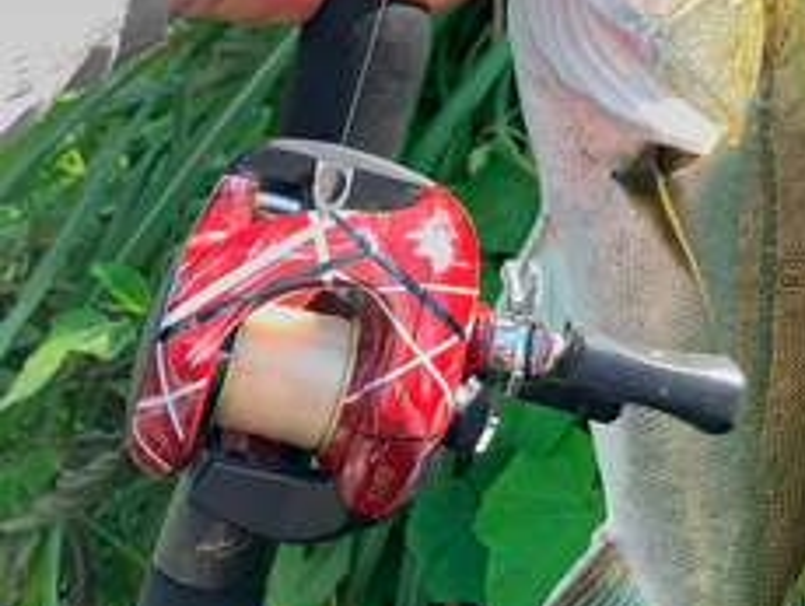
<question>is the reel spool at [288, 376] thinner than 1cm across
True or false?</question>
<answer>false</answer>
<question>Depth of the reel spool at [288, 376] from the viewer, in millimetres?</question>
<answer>474mm</answer>
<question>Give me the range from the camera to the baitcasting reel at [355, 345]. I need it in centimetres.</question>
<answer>48cm</answer>
